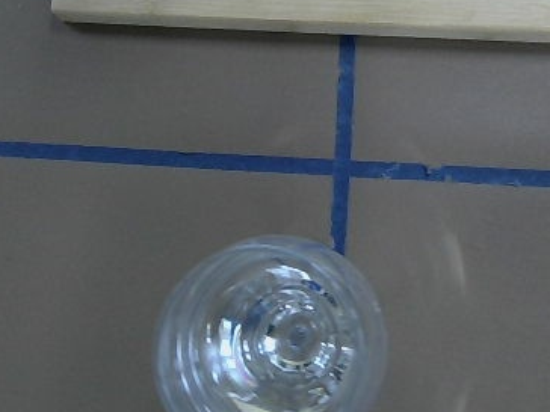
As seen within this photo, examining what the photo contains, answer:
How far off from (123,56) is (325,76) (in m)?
0.13

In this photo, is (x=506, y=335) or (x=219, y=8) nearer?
(x=506, y=335)

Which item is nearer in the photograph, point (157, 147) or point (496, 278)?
point (496, 278)

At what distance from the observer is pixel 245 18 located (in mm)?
419

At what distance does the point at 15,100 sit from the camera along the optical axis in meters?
0.45

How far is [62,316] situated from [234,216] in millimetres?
118

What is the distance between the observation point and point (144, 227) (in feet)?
1.40

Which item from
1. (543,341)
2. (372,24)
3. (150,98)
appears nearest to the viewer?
(543,341)

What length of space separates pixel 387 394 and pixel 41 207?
0.769 feet

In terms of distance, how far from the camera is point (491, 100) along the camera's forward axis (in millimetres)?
405

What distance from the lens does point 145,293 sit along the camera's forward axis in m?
0.42

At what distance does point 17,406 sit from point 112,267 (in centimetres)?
9.6

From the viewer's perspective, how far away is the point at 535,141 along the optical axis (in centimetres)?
39.8

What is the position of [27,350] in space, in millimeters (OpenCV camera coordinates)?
(-146, 85, 425)

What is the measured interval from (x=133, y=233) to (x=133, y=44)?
0.396ft

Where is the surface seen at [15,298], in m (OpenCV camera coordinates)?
(-0.156, 0.055, 0.431)

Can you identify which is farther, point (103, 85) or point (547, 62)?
point (103, 85)

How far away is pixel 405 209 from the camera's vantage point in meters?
0.40

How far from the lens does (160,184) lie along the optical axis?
427mm

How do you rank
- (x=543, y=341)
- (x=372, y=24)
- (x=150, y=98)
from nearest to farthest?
1. (x=543, y=341)
2. (x=372, y=24)
3. (x=150, y=98)

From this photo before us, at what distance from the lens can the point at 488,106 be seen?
40.5 centimetres

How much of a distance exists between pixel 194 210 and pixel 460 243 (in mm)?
157

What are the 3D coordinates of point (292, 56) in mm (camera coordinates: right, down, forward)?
(11, -93, 427)
